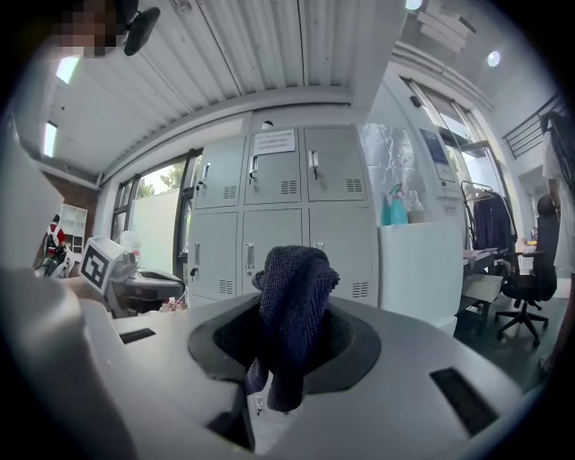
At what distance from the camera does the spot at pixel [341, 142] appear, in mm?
604 mm.
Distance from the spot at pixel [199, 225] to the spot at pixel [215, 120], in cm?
That's roughly 156.8 cm.
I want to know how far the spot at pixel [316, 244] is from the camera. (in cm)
Roughly 54.8 cm.
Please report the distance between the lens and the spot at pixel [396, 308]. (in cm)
Depth: 42.1 cm.
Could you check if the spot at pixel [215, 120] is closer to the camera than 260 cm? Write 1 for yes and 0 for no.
1
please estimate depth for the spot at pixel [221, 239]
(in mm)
About 606 mm from the camera.
